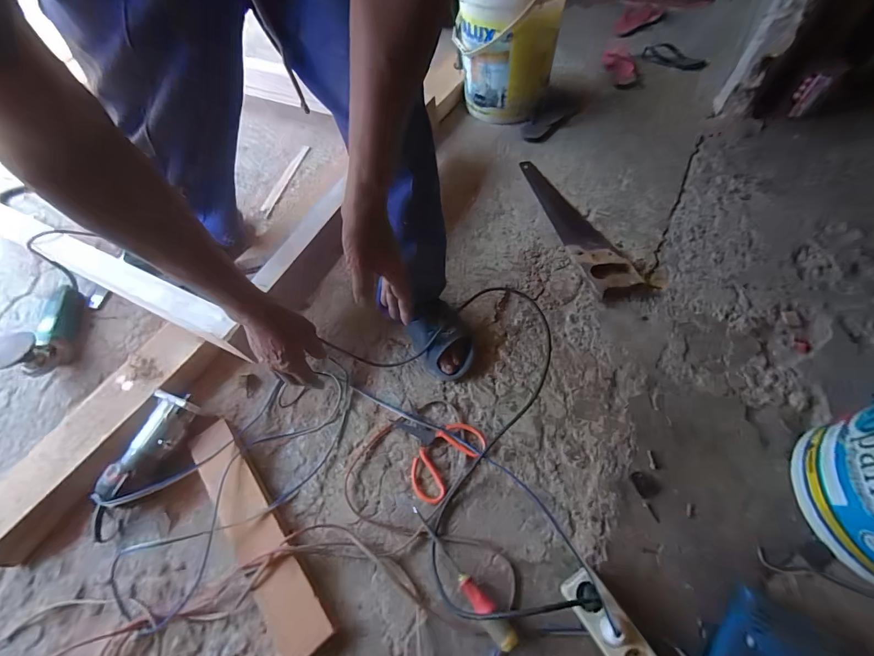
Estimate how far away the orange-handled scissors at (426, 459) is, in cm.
71.0
